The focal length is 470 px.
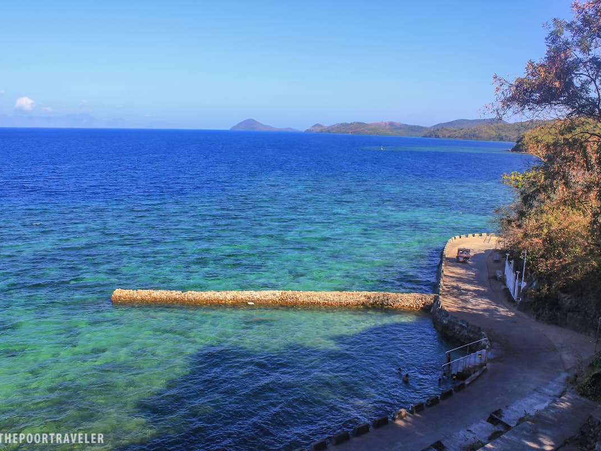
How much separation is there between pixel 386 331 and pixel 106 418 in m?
17.0

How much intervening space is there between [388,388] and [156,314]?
17.9 m

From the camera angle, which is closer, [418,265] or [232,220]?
[418,265]

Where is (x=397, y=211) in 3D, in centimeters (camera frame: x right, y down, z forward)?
(1516, -223, 7189)

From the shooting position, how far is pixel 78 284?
38.9 metres

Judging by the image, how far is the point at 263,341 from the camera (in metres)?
28.8

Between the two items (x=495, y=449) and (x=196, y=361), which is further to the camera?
(x=196, y=361)

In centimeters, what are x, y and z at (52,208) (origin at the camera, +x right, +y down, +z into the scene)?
(-3453, -231, 6581)

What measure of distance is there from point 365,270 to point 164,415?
81.5 feet

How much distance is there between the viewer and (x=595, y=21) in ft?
70.2

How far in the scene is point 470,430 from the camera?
17827 millimetres

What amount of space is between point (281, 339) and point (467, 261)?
67.3 ft

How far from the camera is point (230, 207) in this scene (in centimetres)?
7185

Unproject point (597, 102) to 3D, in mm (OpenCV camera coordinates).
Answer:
(14461, -5983, 22202)

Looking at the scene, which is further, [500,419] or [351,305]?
[351,305]

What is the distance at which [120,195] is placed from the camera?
78.4 m

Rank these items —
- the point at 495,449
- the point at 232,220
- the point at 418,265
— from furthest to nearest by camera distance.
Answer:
the point at 232,220 → the point at 418,265 → the point at 495,449

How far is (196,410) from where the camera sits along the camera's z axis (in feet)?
71.2

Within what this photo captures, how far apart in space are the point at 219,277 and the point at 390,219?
3189 centimetres

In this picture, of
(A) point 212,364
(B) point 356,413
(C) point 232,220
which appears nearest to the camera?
(B) point 356,413

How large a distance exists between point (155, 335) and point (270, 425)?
12.4 metres

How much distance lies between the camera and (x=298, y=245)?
2015 inches

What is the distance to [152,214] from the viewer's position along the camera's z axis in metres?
64.8
